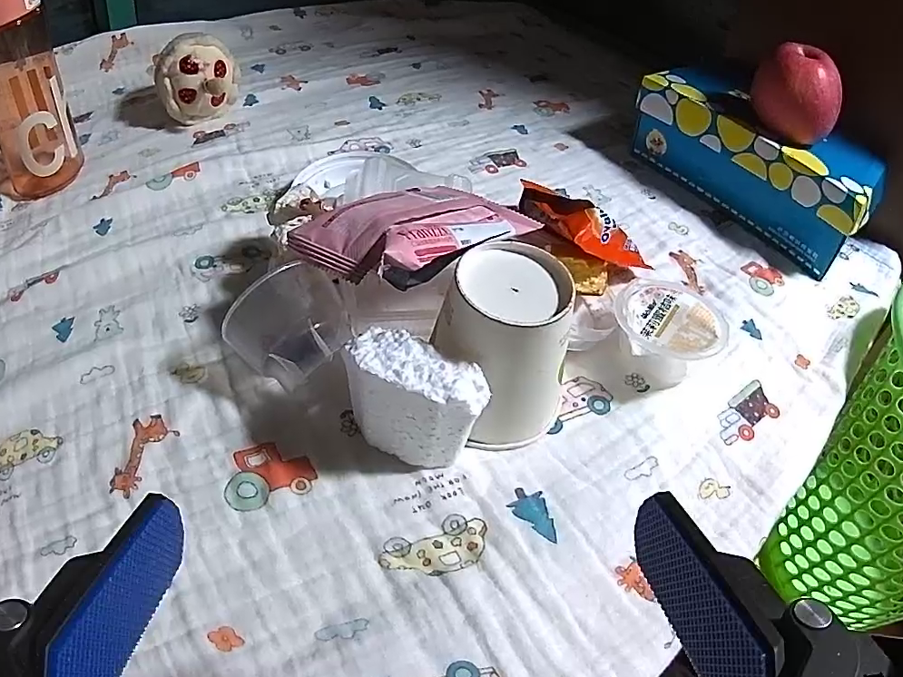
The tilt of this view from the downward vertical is 42 deg.
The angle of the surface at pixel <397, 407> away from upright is 0 deg.
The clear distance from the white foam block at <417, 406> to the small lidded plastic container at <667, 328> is 10.4 cm.
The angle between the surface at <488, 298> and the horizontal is 12 deg.
